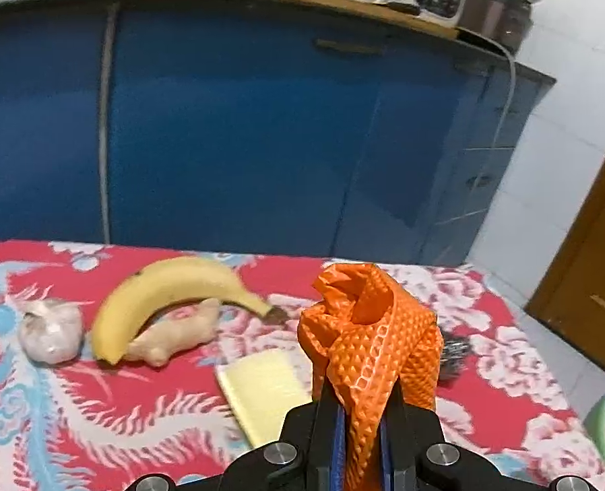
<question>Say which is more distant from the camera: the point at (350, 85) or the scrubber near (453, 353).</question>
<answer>point at (350, 85)</answer>
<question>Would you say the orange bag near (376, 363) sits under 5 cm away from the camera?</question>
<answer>No</answer>
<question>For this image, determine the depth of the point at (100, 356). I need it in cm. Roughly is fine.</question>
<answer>26</answer>
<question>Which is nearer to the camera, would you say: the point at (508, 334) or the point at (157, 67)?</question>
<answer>point at (508, 334)</answer>
